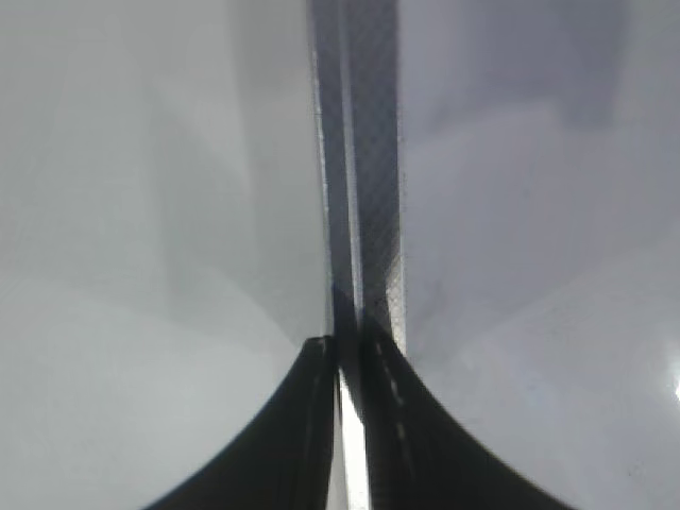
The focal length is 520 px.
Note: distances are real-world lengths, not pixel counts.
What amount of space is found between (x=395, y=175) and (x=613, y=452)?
0.094 metres

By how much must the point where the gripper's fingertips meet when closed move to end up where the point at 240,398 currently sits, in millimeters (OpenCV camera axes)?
(-28, 5, 12)

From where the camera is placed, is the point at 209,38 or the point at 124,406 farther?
the point at 124,406

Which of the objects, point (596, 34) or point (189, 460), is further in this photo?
point (189, 460)

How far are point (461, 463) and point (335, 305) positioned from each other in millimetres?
54

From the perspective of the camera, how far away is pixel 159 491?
14.0 centimetres

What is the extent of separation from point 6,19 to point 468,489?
11.5 cm

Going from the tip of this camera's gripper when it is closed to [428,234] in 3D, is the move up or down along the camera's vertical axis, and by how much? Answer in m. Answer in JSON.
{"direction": "up", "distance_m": 0.036}

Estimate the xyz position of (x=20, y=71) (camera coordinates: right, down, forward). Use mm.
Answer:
(-64, -33, 105)

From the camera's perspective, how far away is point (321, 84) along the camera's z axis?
106mm

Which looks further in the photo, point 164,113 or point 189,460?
point 189,460

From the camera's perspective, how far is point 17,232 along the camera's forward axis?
115 mm

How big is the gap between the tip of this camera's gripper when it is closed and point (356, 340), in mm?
12

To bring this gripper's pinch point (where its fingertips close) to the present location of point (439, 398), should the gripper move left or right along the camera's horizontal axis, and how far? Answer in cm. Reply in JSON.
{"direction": "right", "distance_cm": 2.2}

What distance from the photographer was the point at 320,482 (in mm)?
71

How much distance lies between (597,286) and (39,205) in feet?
0.410

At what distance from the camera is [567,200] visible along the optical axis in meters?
0.114

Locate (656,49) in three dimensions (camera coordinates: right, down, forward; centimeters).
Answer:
(6.3, -3.8, 10.6)

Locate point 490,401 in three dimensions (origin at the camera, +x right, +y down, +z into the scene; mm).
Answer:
(37, 40, 130)

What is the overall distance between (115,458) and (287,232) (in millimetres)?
77

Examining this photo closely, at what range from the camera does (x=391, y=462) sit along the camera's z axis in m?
0.073

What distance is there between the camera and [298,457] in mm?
72

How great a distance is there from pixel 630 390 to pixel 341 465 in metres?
0.075

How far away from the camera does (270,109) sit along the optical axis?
0.356 ft

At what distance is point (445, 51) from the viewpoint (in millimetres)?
104
